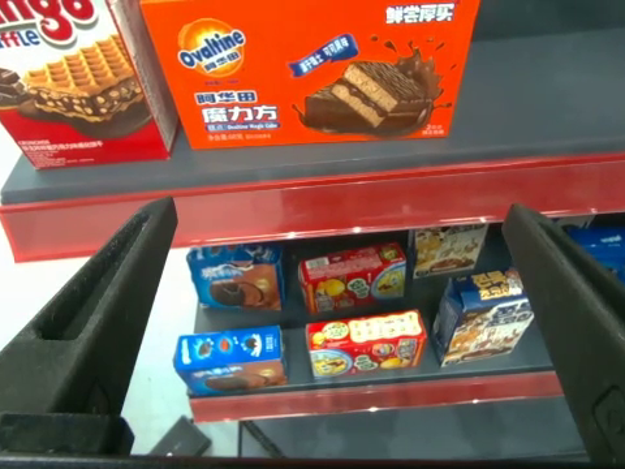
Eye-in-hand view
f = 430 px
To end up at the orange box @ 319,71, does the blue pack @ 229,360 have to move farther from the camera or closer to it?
Closer.
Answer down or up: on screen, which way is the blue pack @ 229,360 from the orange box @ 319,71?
Down.
